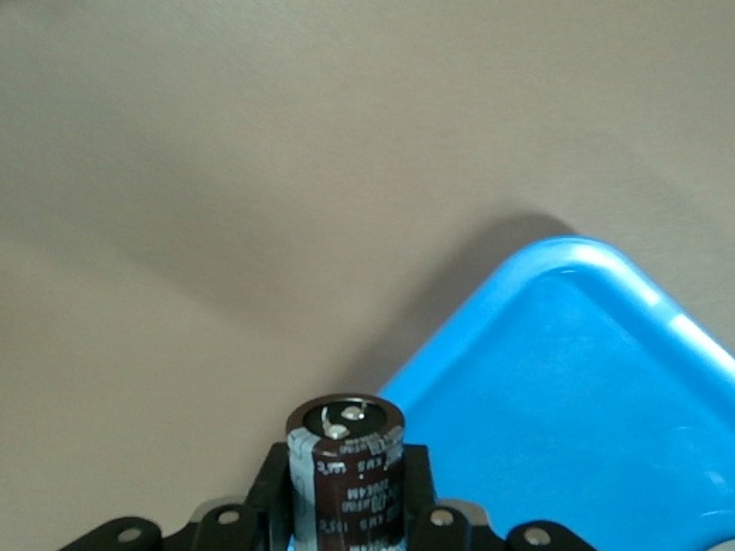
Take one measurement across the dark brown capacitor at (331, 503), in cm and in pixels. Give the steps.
Physical size ≈ 2.7 cm
Opposite edges: (293, 504), (403, 503)
Apparent size = sqrt((403 - 293)^2 + (504 - 503)^2) = 110 px
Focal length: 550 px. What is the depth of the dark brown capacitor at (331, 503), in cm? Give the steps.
Distance = focal length * physical size / apparent size = 550 * 2.7 / 110 = 13.5 cm
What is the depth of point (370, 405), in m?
0.14
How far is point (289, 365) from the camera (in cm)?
28.5
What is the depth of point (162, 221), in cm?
26.8
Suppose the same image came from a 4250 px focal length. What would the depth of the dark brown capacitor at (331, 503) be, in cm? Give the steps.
Distance = focal length * physical size / apparent size = 4250 * 2.7 / 110 = 104.3 cm
